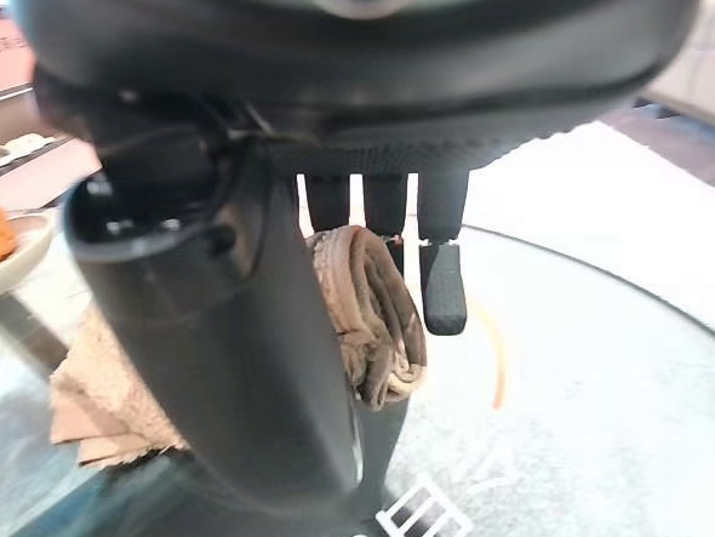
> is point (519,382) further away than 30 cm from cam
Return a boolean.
false
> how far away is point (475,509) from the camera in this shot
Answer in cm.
roughly 12.8 cm
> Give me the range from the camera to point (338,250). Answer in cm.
roughly 10.6 cm
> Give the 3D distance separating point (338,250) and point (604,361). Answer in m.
roughly 0.140 m
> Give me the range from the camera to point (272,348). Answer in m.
roughly 0.068 m
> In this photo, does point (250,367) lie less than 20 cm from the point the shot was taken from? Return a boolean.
true
